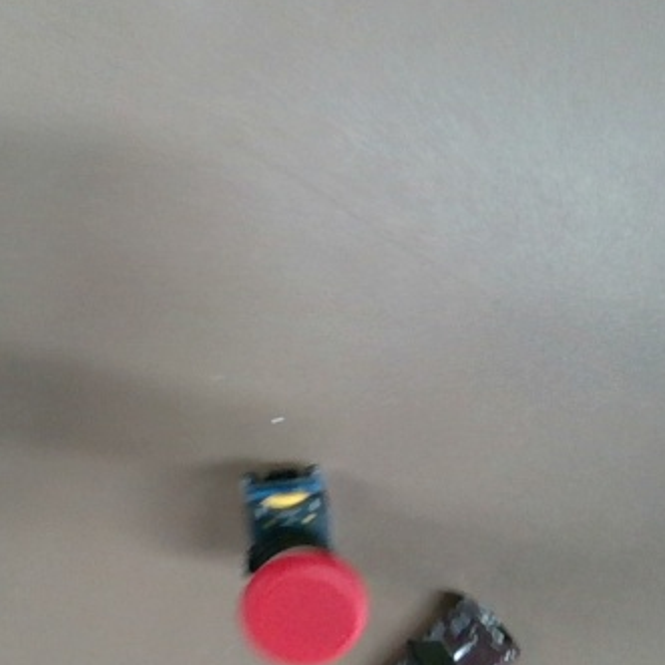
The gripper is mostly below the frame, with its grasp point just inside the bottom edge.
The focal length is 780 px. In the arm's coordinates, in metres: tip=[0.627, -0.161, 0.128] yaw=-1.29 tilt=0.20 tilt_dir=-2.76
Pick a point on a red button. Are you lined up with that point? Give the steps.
Red button: pixel (300, 605)
Spot straight below the gripper: (193, 432)
Gap right in the image ≈ 0.032 m
Gap up in the image ≈ -0.028 m
Image right, in the arm's axes = (cos(yaw), sin(yaw)) = (cos(-1.29), sin(-1.29)) = (0.277, -0.961)
Image up, in the arm's axes = (-sin(yaw), cos(yaw)) = (0.961, 0.277)
Move = gap right · image right + gap up · image up = 0.032 · (0.277, -0.961) + (-0.028) · (0.961, 0.277) = (-0.018, -0.039) m
Goal = tip + move = (0.627, -0.161) + (-0.018, -0.039) = (0.609, -0.200) m
Length of the move = √((-0.018)² + (-0.039)²) = 0.043 m
Lined up (within 0.02 m)? 0.043 ≥ 0.02, so no
